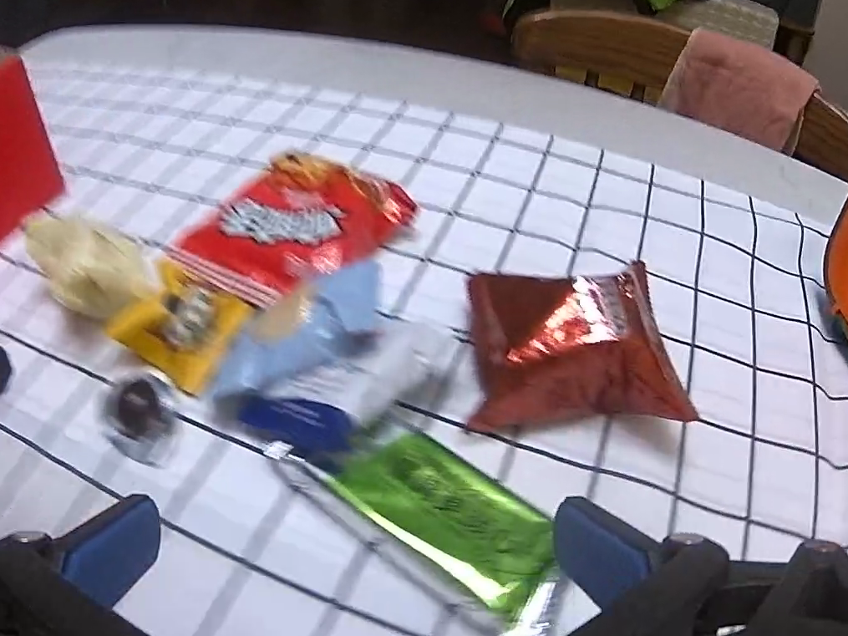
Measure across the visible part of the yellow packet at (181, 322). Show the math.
Physical size ≈ 4.6 cm
Edges: (150, 364), (208, 286)
Size in pixels = √((208 - 150)² + (364 - 286)²) = 97 px
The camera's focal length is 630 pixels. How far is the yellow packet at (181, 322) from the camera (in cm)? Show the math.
Depth = focal length × physical size / size in pixels = 630 × 4.6 / 97 = 29.9 cm
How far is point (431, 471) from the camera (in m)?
0.230
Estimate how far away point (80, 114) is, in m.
0.471
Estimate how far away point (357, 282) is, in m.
0.266
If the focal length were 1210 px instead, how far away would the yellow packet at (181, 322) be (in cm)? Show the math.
Depth = focal length × physical size / size in pixels = 1210 × 4.6 / 97 = 57.4 cm
